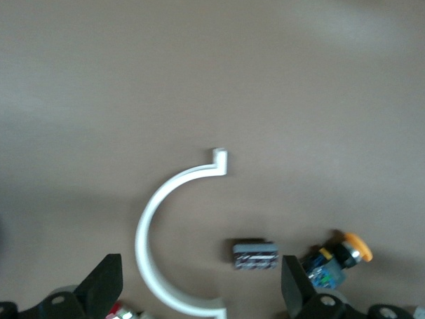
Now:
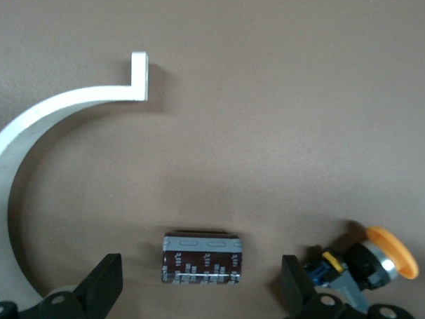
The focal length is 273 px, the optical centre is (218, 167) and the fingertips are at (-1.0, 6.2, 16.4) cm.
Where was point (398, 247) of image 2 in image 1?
[361, 243]
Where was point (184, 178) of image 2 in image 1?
[242, 210]
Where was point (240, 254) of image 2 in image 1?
[275, 252]
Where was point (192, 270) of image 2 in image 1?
[250, 262]
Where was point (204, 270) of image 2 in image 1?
[256, 262]
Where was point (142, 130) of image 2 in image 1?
[219, 186]
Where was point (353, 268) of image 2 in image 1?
[336, 256]
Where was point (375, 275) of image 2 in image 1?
[348, 260]
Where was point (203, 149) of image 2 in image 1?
[251, 194]
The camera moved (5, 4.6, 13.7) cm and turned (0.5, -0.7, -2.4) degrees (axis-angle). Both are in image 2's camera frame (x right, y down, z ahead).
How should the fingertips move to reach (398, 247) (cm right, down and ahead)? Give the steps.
In image 1: (361, 243)
Lens distortion: small
Corrected for the turn = (361, 243) rotated by (-0.5, 0.7, 2.4) degrees = (362, 252)
Disparity in x = 362 - 398 = -36 px
Pixels from centre = 362 - 218 = 144 px
Depth = (focal length * move right - pixels from centre * move ahead) / disparity = (273 * 5 - 144 * 13.7) / (-36) = (1365 - 1972.8) / (-36) = -607.8 / (-36) = 16.9 cm
Right of the camera ≈ 11.3 cm
Down from the camera ≈ 5.0 cm
From the fingertips = (right, down, depth) - fingertips = (11.3, 5.0, 16.9) - (-1.0, 6.2, 16.4) = (12.3, -1.2, 0.5) cm
Is that point where the fingertips would close? no
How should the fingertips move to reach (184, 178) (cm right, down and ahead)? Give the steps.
In image 1: (242, 210)
Lens distortion: small
Corrected for the turn = (242, 210) rotated by (-0.5, 0.7, 2.4) degrees = (244, 214)
Disparity in x = 244 - 184 = 60 px
Pixels from centre = 244 - 218 = 26 px
Depth = (focal length * move right - pixels from centre * move ahead) / disparity = (273 * 5 - 26 * 13.7) / 60 = (1365 - 356.2) / 60 = 1008.8 / 60 = 16.8 cm
Right of the camera = (x - centre x) * depth / focal length = (184 - 218) * 16.8 / 273 = -2.1 cm
Down from the camera = (y - centre y) * depth / focal length = (178 - 167) * 16.8 / 273 = 0.7 cm
From the fingertips = (right, down, depth) - fingertips = (-2.1, 0.7, 16.8) - (-1.0, 6.2, 16.4) = (-1.1, -5.5, 0.4) cm
Is that point where the fingertips would close? no
